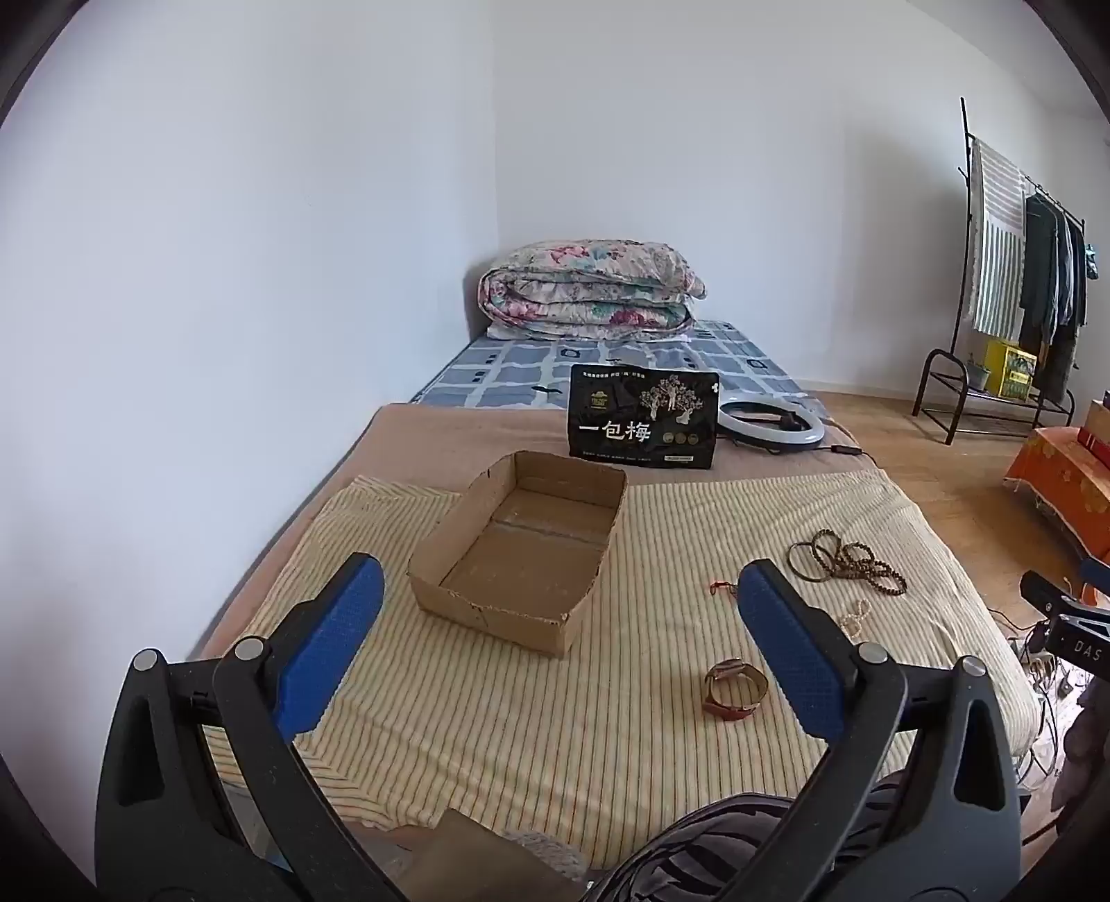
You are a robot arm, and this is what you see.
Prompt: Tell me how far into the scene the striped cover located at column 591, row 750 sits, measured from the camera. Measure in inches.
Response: 10.9

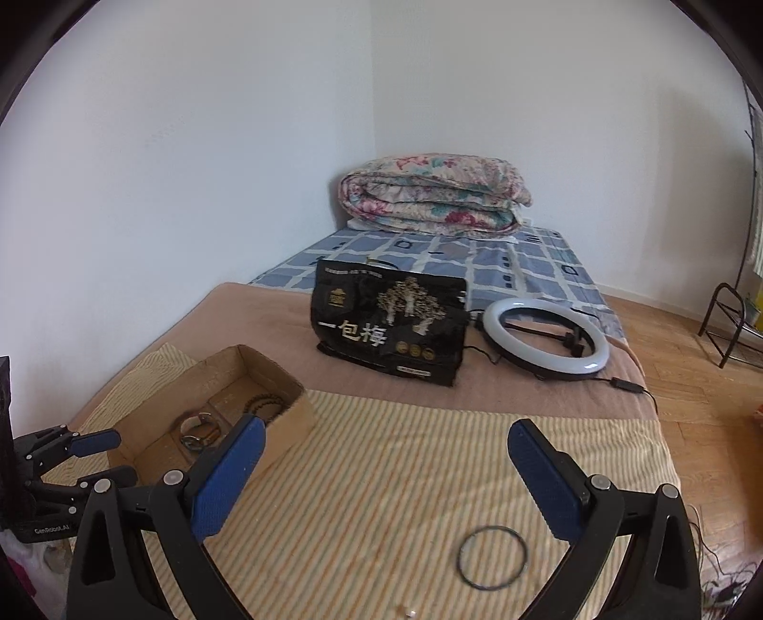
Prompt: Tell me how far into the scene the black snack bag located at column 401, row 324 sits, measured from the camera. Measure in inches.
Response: 15.9

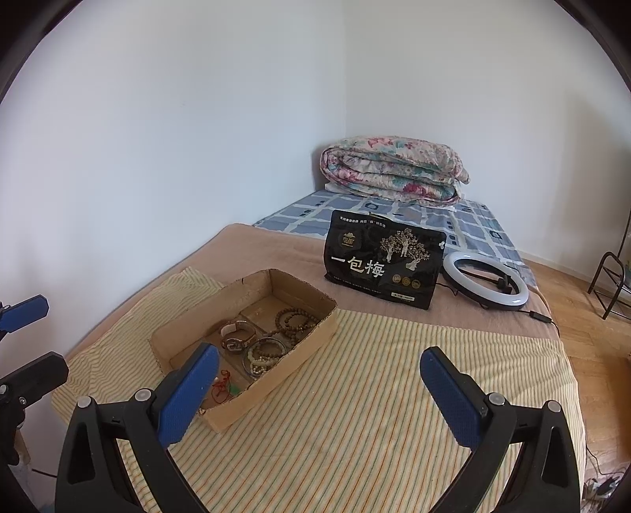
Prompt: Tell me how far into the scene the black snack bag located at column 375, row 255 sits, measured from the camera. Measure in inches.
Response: 18.3

